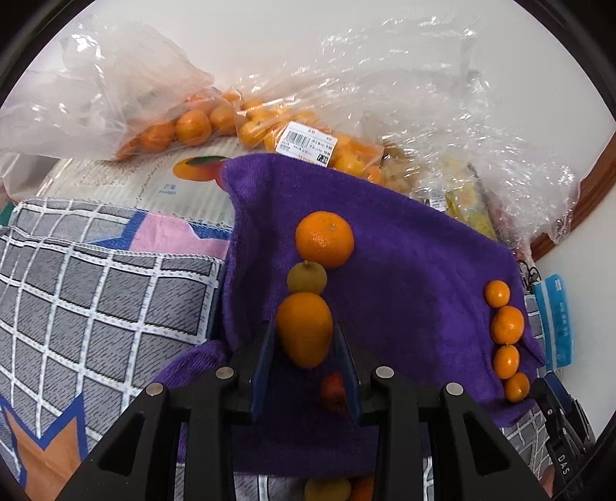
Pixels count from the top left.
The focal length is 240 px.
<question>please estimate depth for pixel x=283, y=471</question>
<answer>0.094 meters.</answer>
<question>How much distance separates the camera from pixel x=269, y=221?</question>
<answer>0.164 meters.</answer>
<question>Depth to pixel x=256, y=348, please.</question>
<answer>0.093 meters.</answer>
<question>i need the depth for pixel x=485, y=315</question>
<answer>0.203 meters.</answer>
